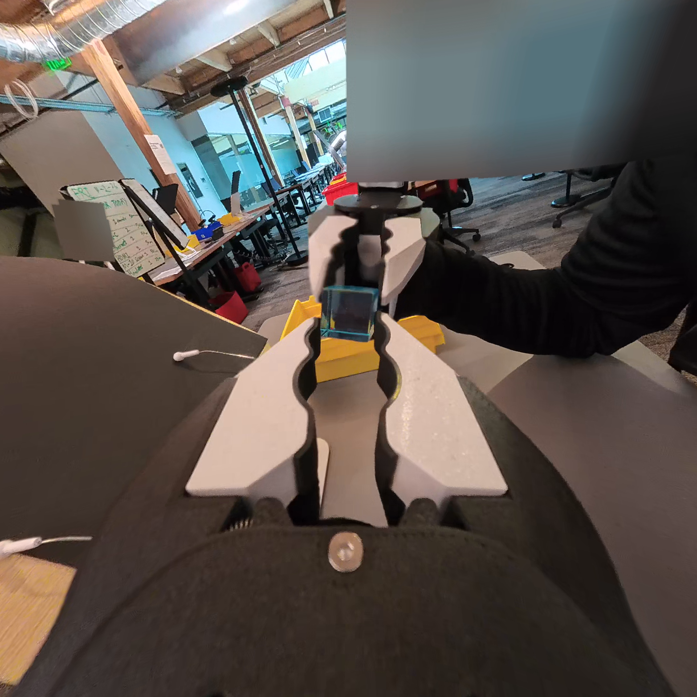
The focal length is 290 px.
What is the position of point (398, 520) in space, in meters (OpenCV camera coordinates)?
(0.057, 0.197, 0.335)

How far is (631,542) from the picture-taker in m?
0.260

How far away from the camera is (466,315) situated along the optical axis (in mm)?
343

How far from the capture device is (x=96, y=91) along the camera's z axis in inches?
195.94

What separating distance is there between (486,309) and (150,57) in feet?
16.734

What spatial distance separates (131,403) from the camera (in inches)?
10.91

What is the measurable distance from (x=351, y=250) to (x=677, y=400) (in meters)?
0.423

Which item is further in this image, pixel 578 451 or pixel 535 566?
pixel 578 451

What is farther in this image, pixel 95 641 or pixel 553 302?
pixel 553 302

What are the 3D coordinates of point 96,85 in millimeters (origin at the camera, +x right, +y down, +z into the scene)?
(-4258, -4441, 4931)

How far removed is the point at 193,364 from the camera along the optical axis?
33.7 centimetres

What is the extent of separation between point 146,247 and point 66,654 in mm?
1454

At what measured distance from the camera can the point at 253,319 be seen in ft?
9.459

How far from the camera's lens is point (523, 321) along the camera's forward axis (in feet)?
1.184

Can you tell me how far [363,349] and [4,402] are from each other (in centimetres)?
42.1

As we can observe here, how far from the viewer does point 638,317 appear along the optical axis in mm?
347

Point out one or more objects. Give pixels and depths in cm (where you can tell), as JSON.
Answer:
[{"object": "clear blue-green cube", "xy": [349, 315]}, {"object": "dark panel", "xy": [94, 358], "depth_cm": 29.2}, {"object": "yellow bin", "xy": [347, 358], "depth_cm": 54.2}, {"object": "grey table", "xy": [565, 396], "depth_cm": 39.2}]

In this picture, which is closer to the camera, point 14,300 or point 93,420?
point 93,420
